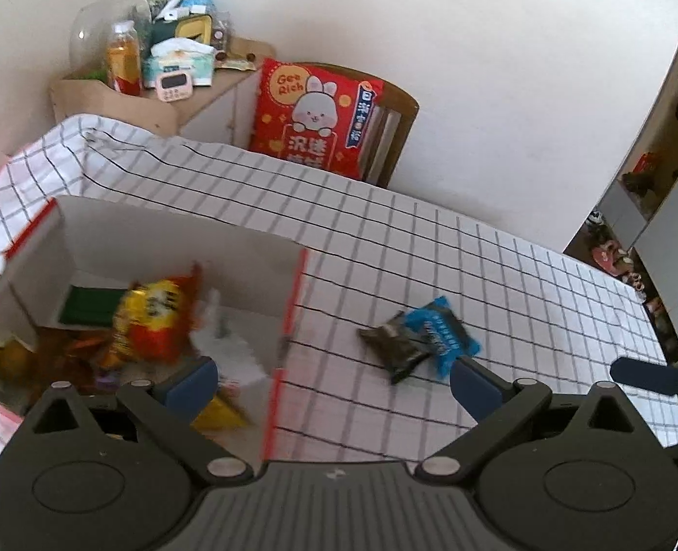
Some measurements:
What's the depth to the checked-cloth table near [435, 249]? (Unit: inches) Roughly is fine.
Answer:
about 21in
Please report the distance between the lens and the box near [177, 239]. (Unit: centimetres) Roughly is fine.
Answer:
about 32cm
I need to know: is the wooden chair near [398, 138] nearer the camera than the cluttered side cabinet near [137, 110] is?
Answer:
no
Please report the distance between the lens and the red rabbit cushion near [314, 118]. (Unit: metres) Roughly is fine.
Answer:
about 0.97m
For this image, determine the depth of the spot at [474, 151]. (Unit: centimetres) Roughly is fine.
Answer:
about 112cm
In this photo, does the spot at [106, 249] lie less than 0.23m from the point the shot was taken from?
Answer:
no
